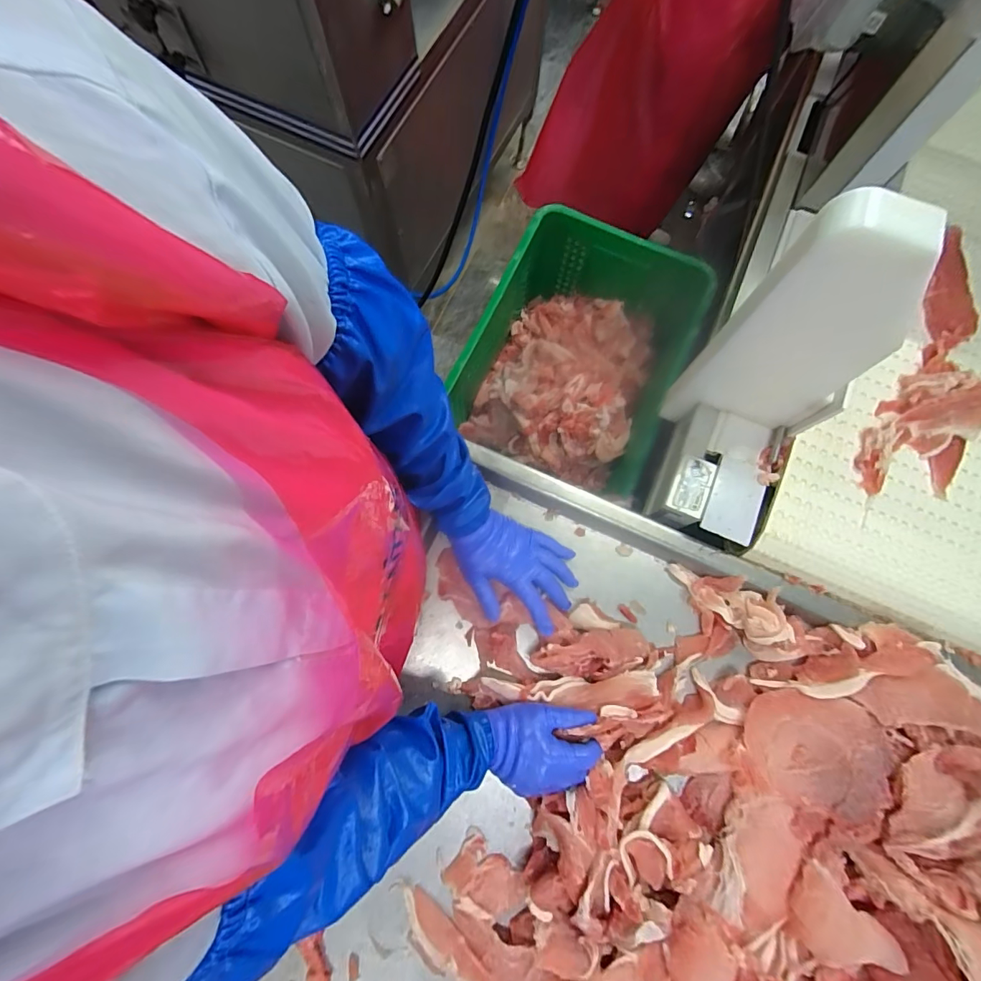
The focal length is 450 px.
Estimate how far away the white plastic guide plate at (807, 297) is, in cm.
52.0
